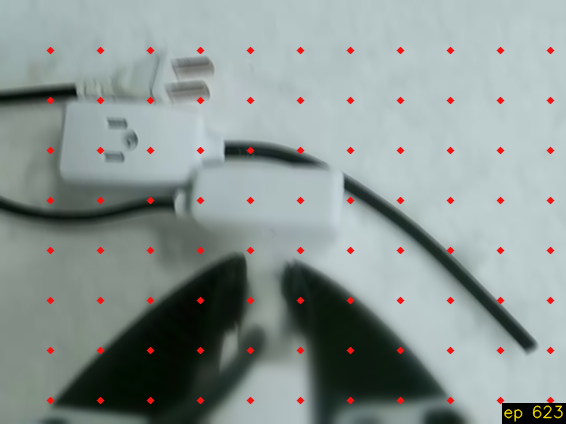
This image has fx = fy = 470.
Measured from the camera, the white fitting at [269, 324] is 0.121m away.
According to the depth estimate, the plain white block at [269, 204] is 0.149m from the camera.
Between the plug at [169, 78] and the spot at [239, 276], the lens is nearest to the spot at [239, 276].
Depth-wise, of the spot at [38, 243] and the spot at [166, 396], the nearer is the spot at [166, 396].
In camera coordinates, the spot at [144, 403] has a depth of 0.083m.
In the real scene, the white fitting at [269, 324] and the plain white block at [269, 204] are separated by 0.042m, point to point.
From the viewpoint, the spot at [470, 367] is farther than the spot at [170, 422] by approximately 0.086m.
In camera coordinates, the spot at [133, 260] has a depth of 0.174m.
